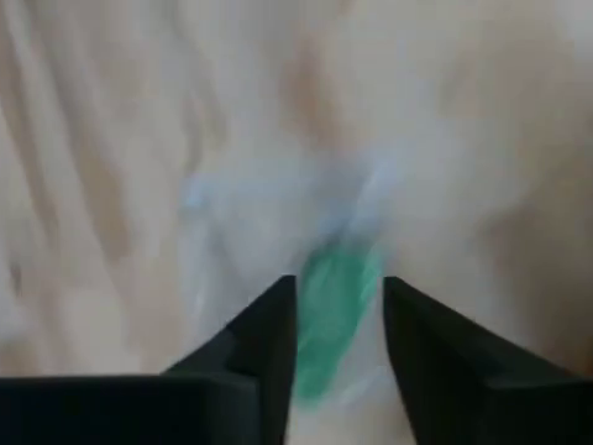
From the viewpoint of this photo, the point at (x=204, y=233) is 30.9 centimetres away.
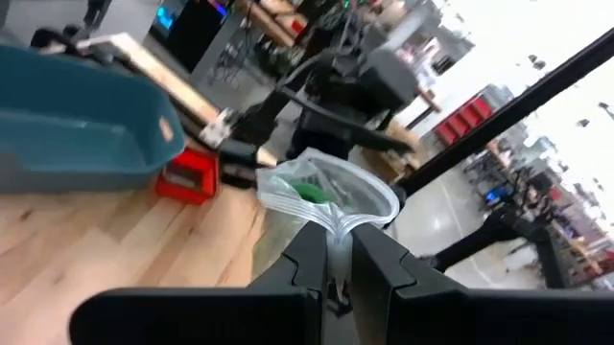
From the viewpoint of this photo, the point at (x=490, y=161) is 469.5 centimetres away.
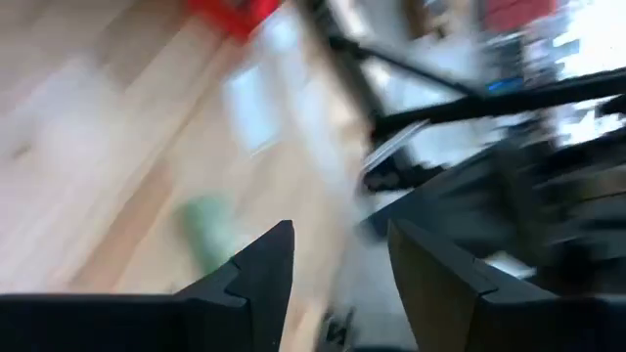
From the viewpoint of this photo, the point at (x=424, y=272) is 7.9 centimetres away.
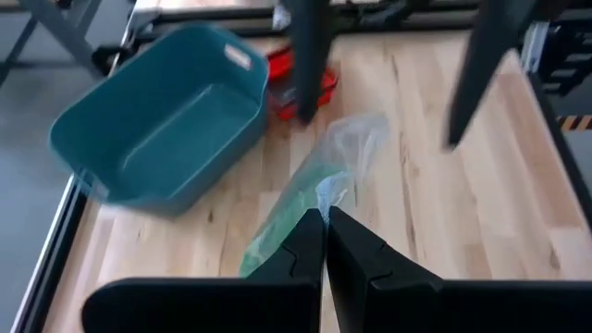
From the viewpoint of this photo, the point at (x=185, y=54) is 47.8 centimetres away.
